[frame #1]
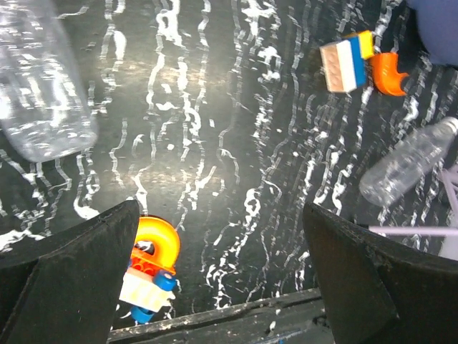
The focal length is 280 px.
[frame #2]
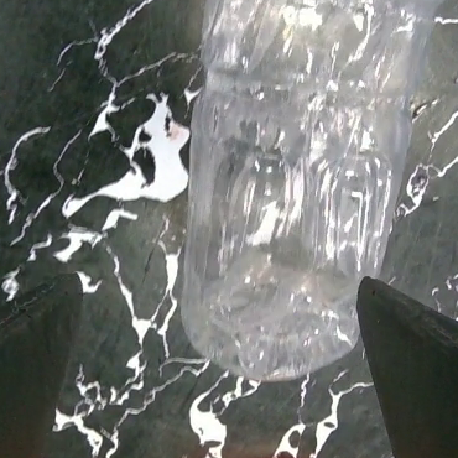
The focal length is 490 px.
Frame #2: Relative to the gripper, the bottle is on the right.
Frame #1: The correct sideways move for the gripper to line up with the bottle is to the right.
